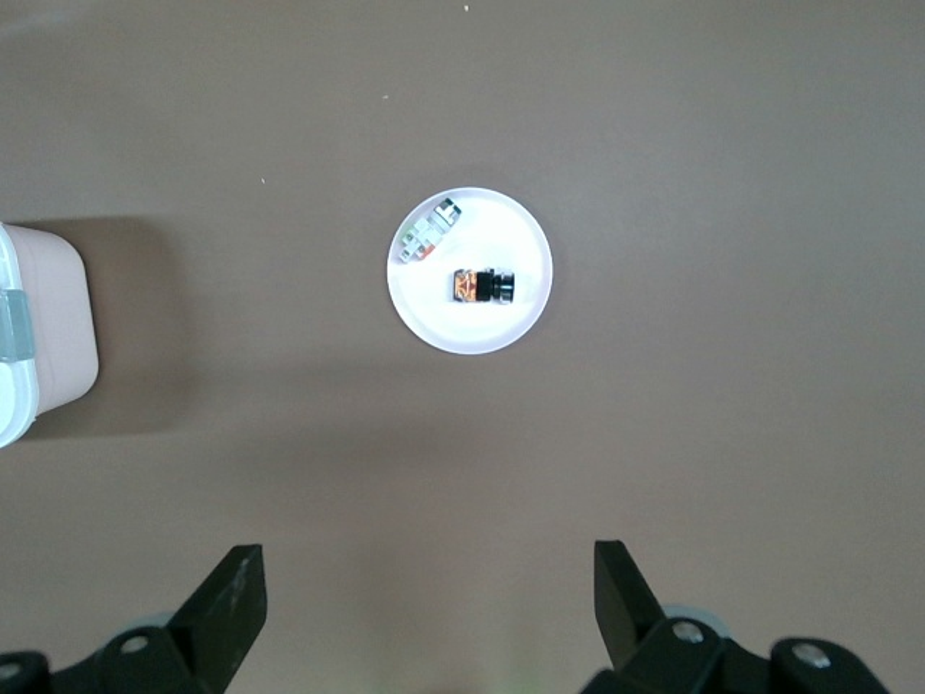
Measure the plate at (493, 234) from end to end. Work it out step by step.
Physical size ≈ 18.4 cm
Endpoints: (469, 188), (469, 353)
Size in the image = 353 - 188 = 165 px
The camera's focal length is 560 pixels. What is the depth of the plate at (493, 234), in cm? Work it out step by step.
Depth = focal length · physical size / size in the image = 560 · 18.4 / 165 = 62.4 cm
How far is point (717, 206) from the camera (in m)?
0.62
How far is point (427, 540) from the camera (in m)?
0.68
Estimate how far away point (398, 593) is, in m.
0.69
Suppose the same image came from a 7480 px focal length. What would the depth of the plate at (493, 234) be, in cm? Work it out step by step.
Depth = focal length · physical size / size in the image = 7480 · 18.4 / 165 = 834.1 cm
